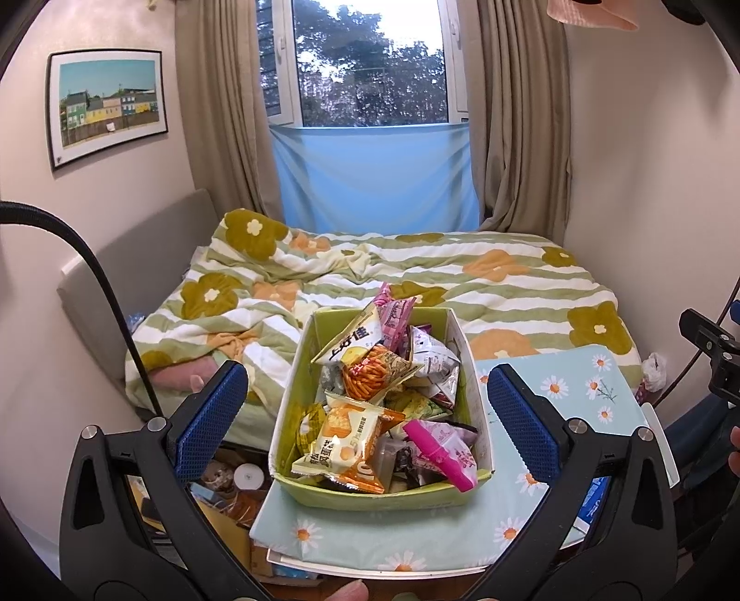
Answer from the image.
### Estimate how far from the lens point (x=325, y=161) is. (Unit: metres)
1.501 metres

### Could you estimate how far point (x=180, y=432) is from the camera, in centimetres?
6.1 centimetres

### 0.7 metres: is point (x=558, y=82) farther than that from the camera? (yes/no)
yes

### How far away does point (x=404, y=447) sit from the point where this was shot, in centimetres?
30.8 centimetres

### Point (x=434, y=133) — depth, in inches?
54.7 inches

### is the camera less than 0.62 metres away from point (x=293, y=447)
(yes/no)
yes

